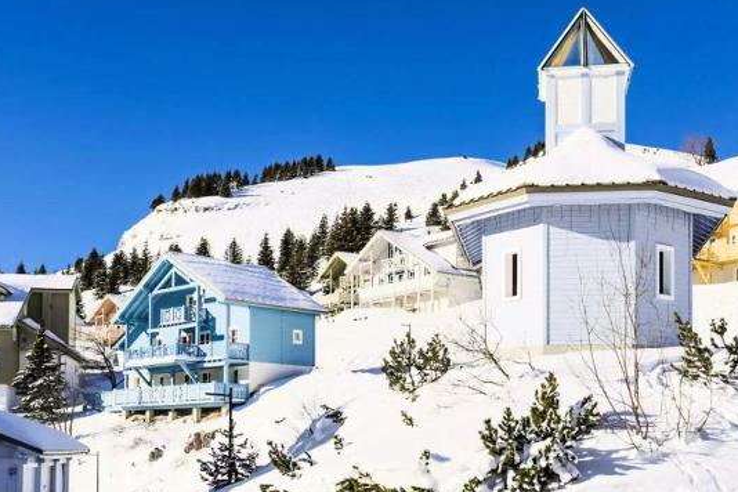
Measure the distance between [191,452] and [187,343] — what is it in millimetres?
8817

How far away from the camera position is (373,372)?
133 feet

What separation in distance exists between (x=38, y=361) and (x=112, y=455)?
843 centimetres

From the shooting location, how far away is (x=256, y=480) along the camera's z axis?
22.0 meters

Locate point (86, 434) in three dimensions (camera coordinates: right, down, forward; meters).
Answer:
(-11.74, 7.84, 43.31)

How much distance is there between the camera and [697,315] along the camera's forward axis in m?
39.9

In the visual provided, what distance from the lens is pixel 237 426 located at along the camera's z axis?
122 ft

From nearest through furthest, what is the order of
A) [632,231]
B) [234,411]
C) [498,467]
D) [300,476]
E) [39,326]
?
[498,467] → [300,476] → [632,231] → [234,411] → [39,326]

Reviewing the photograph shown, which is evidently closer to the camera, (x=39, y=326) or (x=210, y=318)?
(x=210, y=318)

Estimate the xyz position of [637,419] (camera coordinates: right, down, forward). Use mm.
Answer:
(4205, 2713, 16313)

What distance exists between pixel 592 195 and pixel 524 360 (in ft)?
12.7

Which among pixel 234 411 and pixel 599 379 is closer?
pixel 599 379

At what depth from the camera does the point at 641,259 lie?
2264cm

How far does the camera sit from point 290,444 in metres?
32.2

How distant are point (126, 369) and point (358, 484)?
3249 centimetres

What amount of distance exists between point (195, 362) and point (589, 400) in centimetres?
2935

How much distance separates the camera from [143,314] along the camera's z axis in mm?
48955

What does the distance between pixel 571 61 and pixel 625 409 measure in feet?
38.4

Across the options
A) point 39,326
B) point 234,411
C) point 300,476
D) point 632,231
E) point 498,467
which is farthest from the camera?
point 39,326

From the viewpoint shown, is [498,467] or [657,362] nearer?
[498,467]

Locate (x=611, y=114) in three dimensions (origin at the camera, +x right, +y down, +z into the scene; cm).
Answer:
(614, -334, 2631)

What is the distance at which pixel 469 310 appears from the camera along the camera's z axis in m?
40.1

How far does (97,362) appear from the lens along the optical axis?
2534 inches
